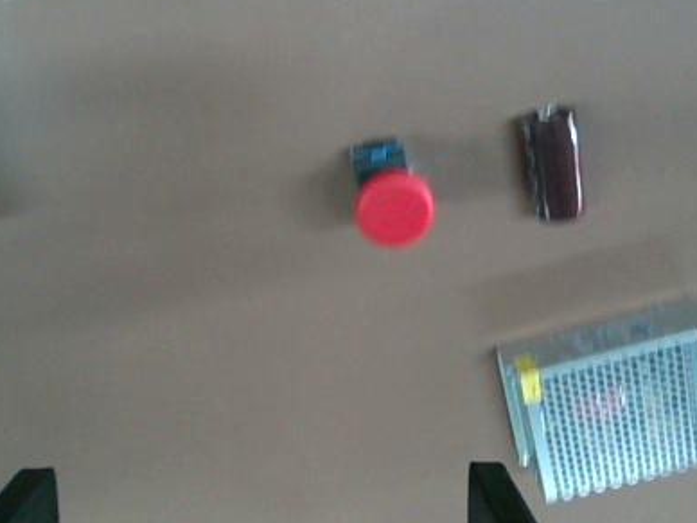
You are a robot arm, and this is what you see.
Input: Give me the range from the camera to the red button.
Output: Around 33.5 centimeters.
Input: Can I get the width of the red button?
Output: Around 3.7 centimeters.
